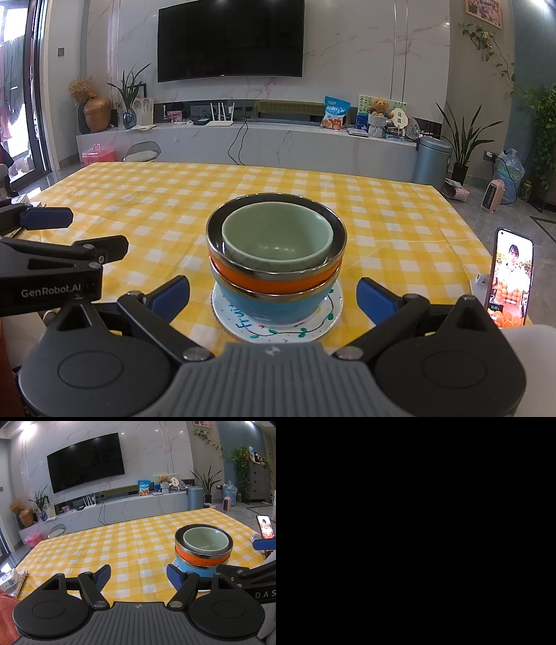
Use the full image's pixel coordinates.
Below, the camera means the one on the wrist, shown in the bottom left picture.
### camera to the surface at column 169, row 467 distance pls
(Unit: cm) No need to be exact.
About 185 centimetres from the camera.

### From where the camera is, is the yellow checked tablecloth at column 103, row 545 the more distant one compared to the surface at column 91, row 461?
no

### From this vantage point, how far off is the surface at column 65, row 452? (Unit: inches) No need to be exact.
Somewhere near 57 inches.

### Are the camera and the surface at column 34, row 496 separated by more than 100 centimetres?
yes

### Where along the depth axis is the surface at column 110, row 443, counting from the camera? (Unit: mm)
Somewhere near 1505 millimetres.

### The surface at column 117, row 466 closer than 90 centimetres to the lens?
no

